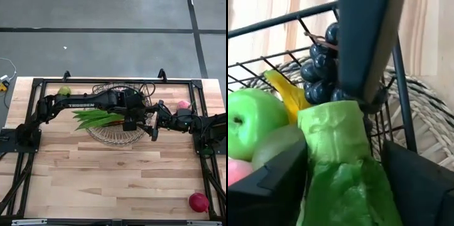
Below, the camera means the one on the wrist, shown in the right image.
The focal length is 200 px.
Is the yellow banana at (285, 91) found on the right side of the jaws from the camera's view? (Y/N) N
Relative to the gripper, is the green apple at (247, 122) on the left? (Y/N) Y
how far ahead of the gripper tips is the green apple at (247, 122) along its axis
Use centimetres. 8.4 centimetres
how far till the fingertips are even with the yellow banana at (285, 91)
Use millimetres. 96 millimetres
